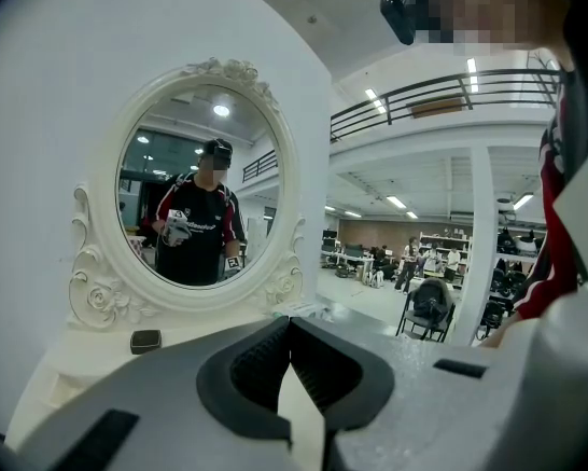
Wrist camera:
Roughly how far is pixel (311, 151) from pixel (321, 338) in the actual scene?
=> 65.2cm
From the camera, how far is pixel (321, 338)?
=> 7.6cm
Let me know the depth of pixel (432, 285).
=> 139.3cm
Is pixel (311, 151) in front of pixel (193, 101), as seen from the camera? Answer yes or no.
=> no
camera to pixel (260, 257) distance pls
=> 48.7cm
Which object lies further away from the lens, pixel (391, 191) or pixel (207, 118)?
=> pixel (391, 191)
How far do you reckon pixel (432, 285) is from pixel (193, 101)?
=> 221.7cm
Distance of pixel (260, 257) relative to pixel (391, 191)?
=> 463.8cm
